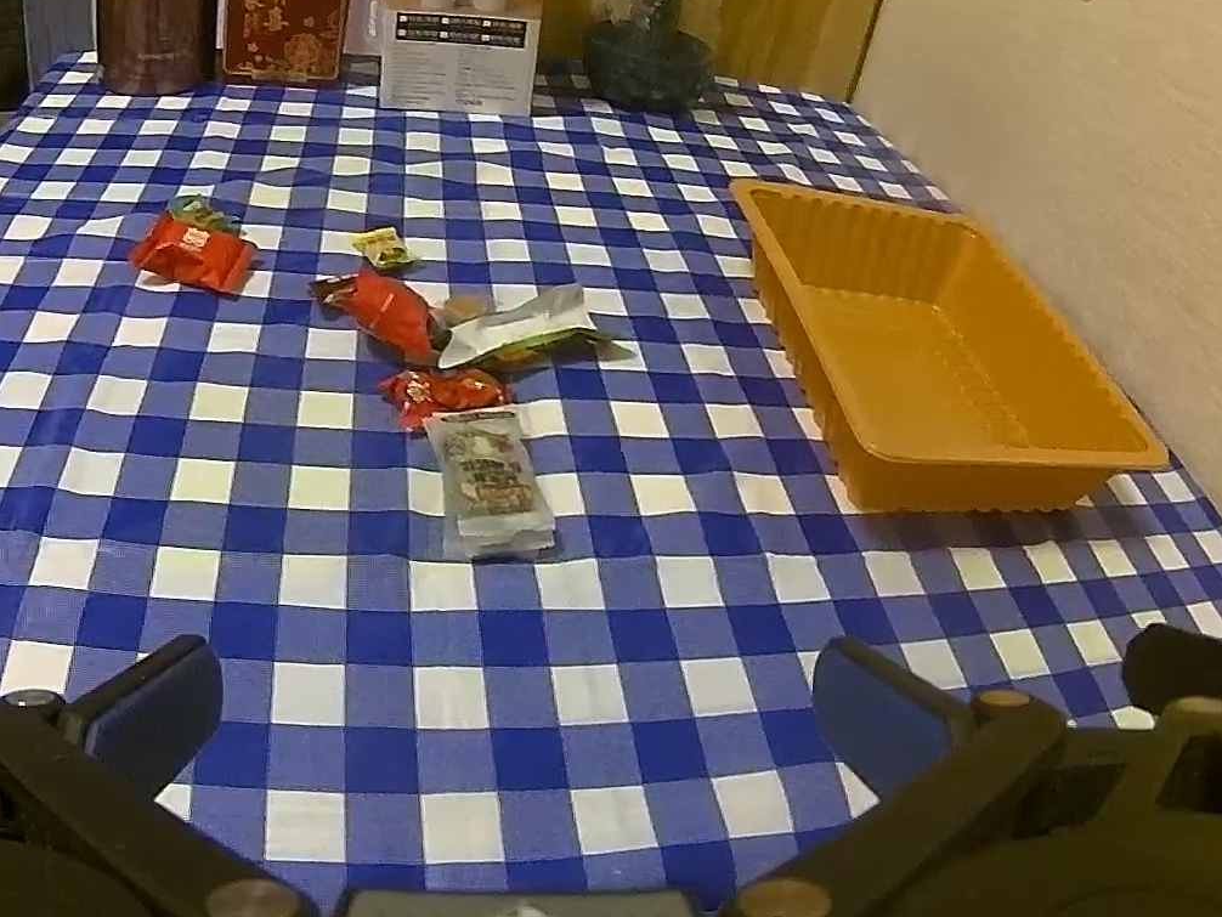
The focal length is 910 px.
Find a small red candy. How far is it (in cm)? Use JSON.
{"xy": [443, 391], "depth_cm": 45.5}
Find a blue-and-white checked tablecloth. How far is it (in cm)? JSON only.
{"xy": [58, 507], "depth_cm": 37.3}
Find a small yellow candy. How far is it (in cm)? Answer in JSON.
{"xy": [386, 248], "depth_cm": 56.4}
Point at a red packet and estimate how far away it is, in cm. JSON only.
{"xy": [194, 252], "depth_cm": 50.5}
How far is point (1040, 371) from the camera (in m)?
0.519
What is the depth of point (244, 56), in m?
0.737
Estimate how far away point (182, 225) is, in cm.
51.5
